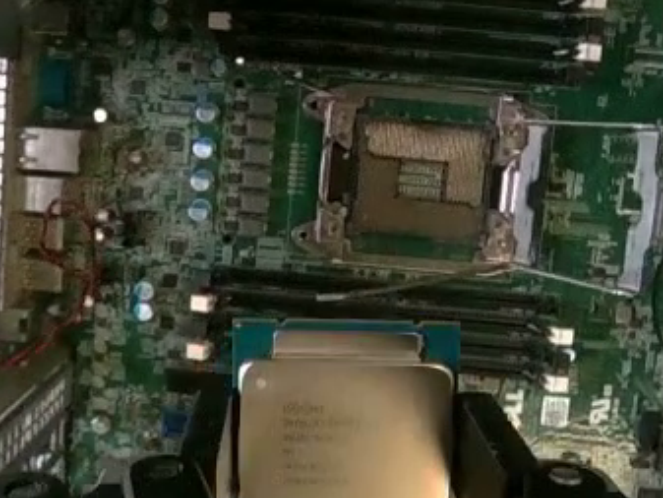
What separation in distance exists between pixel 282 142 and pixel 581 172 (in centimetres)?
12.9

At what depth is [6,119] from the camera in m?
0.291

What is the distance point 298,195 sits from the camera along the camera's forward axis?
13.18 inches

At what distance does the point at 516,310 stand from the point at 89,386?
19.2 centimetres

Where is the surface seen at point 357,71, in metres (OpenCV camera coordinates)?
(0.011, -0.076, 0.327)

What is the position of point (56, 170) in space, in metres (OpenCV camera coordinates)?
(-0.110, -0.031, 0.302)

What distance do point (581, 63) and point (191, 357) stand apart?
201mm

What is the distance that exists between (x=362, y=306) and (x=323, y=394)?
20.3 cm

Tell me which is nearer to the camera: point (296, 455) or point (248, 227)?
point (296, 455)

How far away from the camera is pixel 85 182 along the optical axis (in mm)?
334

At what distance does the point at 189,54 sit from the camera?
0.325m

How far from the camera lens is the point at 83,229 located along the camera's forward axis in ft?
1.102

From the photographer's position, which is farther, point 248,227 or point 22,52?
point 248,227

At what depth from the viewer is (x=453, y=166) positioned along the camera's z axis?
329 millimetres

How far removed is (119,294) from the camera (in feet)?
1.118

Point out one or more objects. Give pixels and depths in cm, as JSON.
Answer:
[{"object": "cpu", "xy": [341, 453], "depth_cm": 13.8}]

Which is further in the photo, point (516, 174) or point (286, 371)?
point (516, 174)

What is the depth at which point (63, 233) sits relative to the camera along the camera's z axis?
12.87 inches
